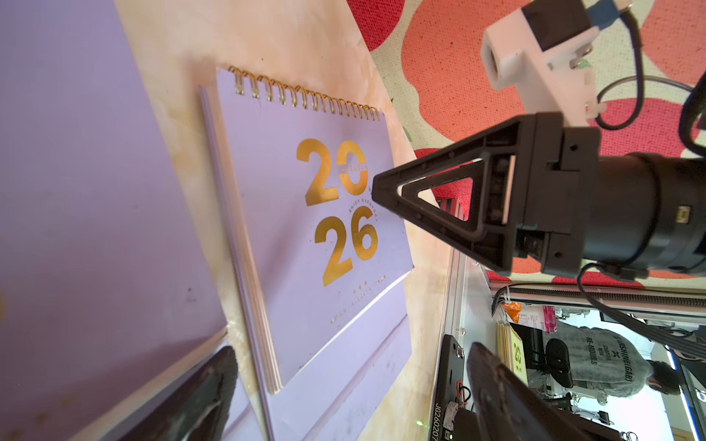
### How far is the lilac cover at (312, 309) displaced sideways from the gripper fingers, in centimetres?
left by 2.0 centimetres

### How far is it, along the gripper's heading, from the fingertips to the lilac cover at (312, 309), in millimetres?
about 38 millimetres

